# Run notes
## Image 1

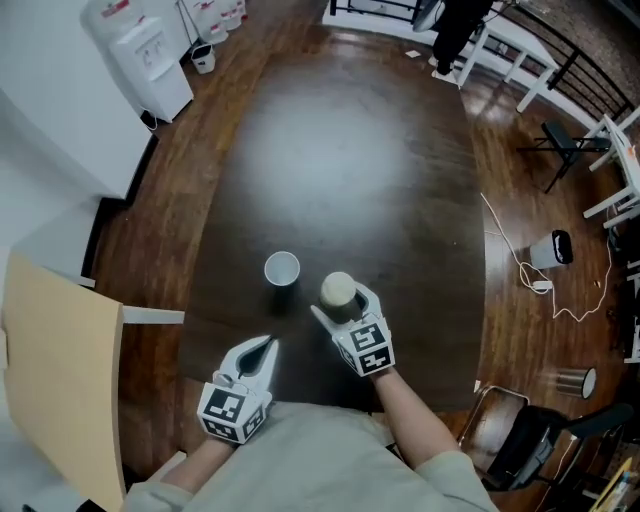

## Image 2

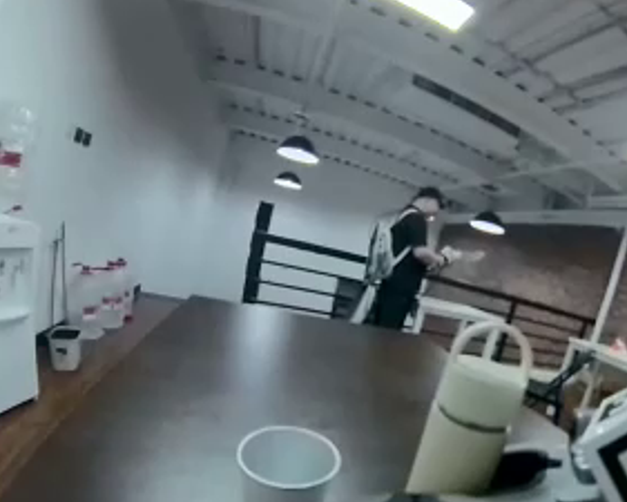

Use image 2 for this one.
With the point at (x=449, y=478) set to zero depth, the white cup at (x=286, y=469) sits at 0.07 meters.
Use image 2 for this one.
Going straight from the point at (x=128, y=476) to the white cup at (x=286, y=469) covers 0.15 meters.
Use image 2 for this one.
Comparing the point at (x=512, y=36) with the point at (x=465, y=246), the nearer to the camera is the point at (x=512, y=36).
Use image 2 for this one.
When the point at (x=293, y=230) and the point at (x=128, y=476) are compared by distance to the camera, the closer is the point at (x=128, y=476).
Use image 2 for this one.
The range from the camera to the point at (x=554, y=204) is 4.37 meters.
